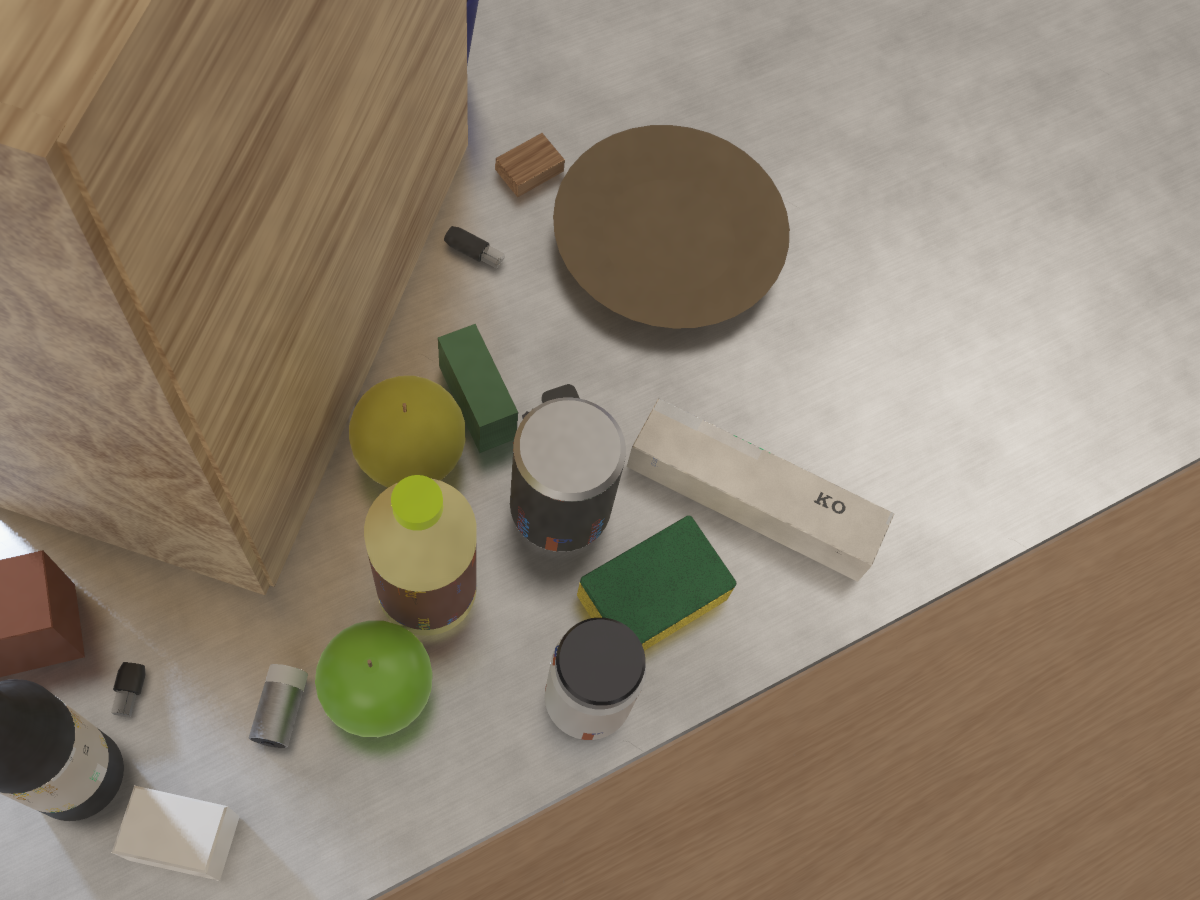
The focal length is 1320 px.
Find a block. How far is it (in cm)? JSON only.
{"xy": [529, 164], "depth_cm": 105.8}
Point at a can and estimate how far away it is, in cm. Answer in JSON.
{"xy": [565, 473], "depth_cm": 85.5}
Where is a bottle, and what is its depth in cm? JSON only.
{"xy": [423, 554], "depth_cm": 79.4}
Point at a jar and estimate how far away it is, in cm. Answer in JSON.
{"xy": [594, 678], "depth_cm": 80.9}
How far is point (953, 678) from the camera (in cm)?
159.6
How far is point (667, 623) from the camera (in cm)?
89.7
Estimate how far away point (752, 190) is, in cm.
106.8
